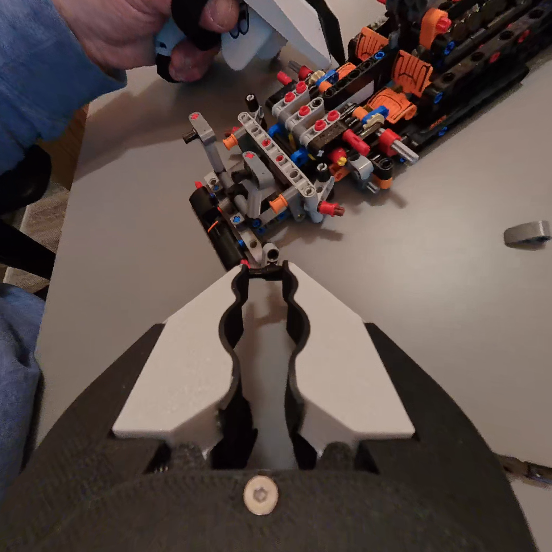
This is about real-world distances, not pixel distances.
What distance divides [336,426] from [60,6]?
0.986ft

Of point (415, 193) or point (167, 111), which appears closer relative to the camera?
point (415, 193)

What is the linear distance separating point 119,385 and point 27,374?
187mm

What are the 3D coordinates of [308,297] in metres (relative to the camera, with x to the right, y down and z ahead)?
(0.012, 0.008, 0.106)

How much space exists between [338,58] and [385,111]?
7.8 cm

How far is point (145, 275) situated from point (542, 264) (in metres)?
0.224

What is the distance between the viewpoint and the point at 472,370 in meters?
0.127

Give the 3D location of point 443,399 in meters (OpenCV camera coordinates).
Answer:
(0.040, 0.030, 0.070)

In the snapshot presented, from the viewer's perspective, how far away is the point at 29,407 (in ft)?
0.612

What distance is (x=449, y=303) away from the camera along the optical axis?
14.0cm

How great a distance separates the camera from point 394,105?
0.542ft

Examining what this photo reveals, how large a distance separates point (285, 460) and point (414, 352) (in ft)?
0.260

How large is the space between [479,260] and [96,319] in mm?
239

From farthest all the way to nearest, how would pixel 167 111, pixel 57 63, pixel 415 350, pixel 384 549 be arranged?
1. pixel 167 111
2. pixel 57 63
3. pixel 415 350
4. pixel 384 549

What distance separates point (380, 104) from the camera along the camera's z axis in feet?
0.551

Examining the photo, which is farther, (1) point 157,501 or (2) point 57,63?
(2) point 57,63

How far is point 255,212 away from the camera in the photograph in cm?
16.2

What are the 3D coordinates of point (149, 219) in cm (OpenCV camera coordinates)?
(-10.0, -4.3, 22.8)

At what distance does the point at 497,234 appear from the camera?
0.479 ft

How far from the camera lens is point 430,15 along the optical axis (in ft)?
0.473

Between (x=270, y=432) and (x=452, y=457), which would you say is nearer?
(x=452, y=457)

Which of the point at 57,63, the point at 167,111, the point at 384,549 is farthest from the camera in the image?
the point at 167,111

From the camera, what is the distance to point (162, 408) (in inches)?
2.55
